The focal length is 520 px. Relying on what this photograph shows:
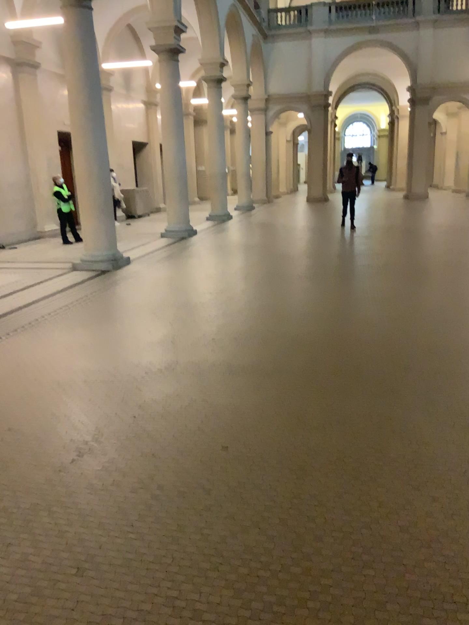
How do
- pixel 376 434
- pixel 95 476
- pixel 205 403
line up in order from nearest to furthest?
pixel 95 476, pixel 376 434, pixel 205 403

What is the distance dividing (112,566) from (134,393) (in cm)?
171

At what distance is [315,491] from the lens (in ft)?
8.19

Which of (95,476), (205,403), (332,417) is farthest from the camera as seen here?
(205,403)

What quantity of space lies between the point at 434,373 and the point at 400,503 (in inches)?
65.5

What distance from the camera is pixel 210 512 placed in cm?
237

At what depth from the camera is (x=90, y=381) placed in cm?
393

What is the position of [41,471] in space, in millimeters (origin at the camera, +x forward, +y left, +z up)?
(2740, 1011, -873)

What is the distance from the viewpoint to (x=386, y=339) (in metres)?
4.57

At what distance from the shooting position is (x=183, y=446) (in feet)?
9.70

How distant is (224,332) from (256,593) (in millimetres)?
3153

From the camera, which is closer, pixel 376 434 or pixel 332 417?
pixel 376 434

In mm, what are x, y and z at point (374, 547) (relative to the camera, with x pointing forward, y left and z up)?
(2117, -571, -982)

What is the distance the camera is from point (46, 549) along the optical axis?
2.17 meters

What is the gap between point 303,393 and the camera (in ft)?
11.8

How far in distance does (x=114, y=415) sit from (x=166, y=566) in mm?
1445

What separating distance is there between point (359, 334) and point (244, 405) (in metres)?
1.69

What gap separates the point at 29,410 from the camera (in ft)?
11.3

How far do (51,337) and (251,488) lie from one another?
3084 mm

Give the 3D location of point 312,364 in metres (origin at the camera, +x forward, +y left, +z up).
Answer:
(4.11, -0.63, -0.46)

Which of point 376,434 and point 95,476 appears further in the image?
point 376,434

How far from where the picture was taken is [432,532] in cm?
219
